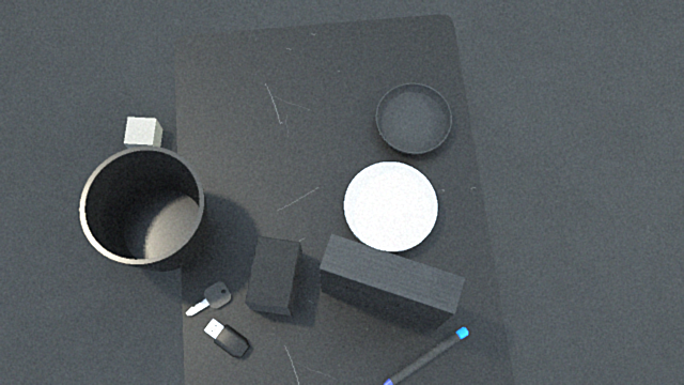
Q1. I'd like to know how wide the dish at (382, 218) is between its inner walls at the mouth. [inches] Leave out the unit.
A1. 3.1

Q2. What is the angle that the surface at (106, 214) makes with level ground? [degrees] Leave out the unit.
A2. 82

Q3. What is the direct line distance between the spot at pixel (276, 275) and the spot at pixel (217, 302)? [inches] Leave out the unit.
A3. 2.6

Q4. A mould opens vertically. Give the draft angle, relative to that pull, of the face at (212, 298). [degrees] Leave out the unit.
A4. 88

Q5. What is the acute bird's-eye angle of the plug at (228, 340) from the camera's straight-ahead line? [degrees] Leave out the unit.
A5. 57

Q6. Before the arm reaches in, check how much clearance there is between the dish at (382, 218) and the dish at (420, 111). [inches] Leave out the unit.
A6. 0.5

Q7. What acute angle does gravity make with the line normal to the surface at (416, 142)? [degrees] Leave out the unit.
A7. 0

